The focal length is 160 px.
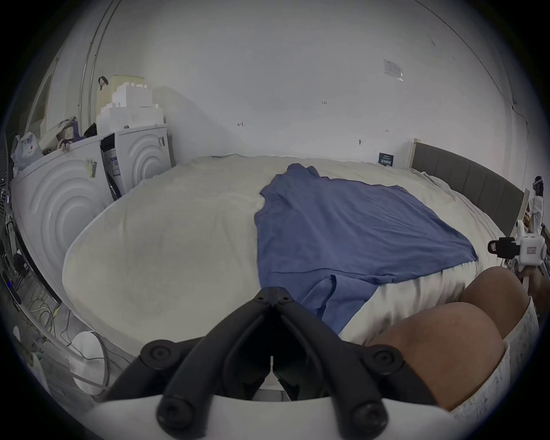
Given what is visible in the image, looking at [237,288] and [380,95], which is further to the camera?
[380,95]

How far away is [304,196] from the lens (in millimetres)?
472

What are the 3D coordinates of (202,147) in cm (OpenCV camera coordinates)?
(-59.8, -60.5, 116.3)

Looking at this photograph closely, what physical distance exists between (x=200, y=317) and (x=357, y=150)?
57.76 inches

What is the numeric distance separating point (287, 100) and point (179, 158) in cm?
101.6

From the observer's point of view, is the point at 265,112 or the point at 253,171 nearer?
the point at 253,171

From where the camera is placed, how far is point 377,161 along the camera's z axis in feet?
3.98

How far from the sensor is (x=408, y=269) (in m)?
0.24

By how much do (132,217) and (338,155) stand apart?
137.8 cm

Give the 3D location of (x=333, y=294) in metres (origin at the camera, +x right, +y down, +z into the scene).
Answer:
(0.081, 0.103, 0.202)

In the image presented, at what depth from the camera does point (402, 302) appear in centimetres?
19.2

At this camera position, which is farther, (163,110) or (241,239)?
(163,110)

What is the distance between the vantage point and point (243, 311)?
78 millimetres

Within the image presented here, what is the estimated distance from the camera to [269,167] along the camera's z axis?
79.7 cm

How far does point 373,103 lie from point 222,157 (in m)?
1.30

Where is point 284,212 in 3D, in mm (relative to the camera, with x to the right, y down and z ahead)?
(23, -19, 394)

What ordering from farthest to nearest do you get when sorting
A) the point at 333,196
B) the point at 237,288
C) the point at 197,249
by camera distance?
the point at 333,196 > the point at 197,249 > the point at 237,288

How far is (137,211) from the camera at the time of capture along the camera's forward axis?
0.41 m

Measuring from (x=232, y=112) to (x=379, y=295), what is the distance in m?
1.35

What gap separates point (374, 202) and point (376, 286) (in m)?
0.34

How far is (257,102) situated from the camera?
1.00 m

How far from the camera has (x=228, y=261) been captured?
0.27 metres

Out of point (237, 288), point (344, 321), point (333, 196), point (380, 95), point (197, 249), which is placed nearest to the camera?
point (344, 321)
